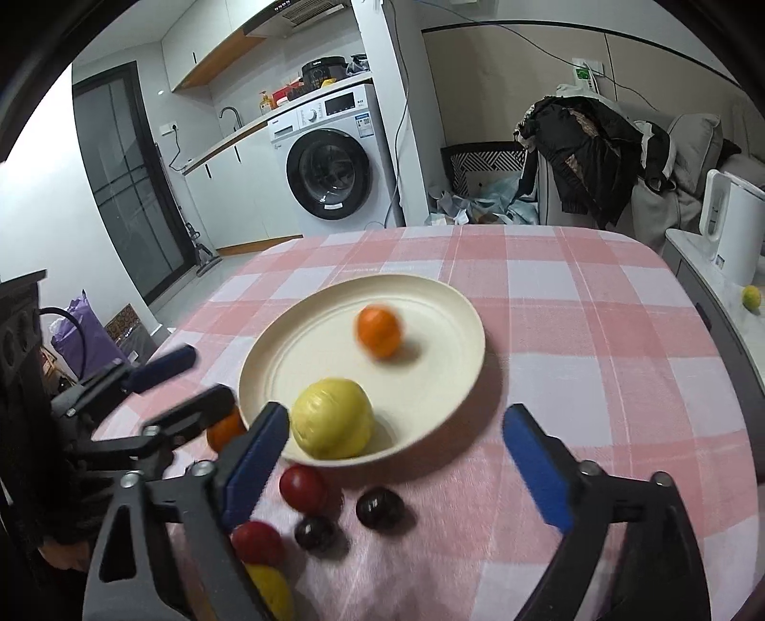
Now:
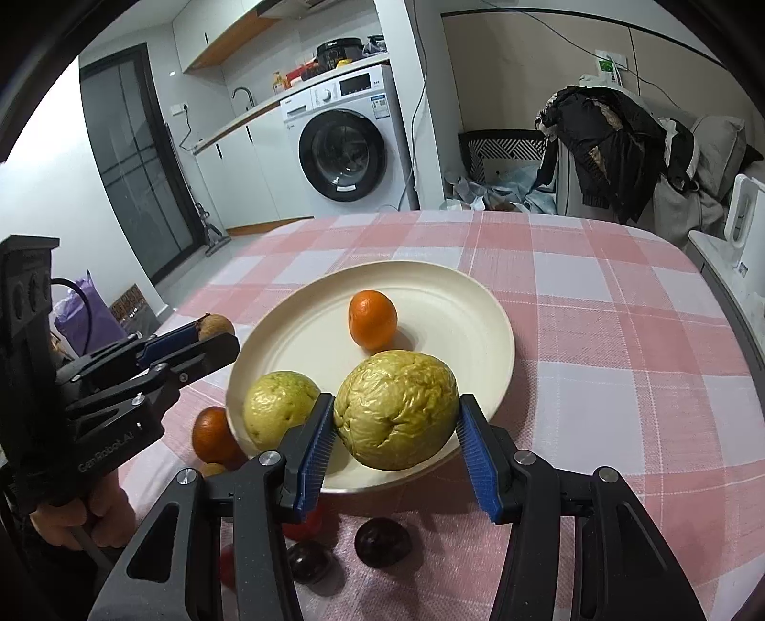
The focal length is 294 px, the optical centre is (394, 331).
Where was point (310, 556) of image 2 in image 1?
[317, 526]
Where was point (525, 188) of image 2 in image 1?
[508, 199]
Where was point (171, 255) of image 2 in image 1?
[163, 275]
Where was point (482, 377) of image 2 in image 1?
[459, 371]
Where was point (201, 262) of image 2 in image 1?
[192, 281]
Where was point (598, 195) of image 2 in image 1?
[576, 201]
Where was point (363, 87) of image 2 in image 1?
[347, 106]
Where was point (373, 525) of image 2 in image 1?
[370, 495]
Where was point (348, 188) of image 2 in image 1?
[335, 206]
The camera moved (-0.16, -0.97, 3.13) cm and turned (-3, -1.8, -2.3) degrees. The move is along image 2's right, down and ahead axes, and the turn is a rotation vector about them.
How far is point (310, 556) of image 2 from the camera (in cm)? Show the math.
In image 1: (317, 526)
Lens distortion: too large to triangulate
Depth: about 10.1 cm
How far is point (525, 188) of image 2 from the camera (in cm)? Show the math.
In image 1: (508, 199)
Lens distortion: too large to triangulate
Depth: about 133.0 cm
